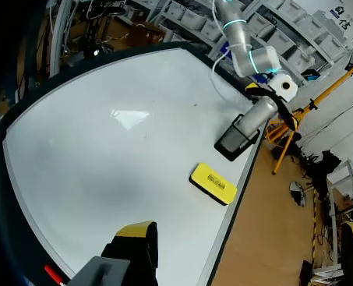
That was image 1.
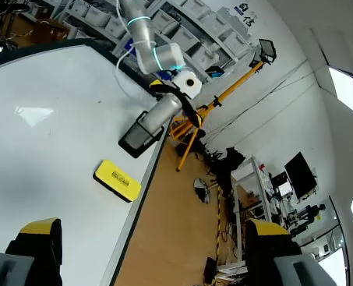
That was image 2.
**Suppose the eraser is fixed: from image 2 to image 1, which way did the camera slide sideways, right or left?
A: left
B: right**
A

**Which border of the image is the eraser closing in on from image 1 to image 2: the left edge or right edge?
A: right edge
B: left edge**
B

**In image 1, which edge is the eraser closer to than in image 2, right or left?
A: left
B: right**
B

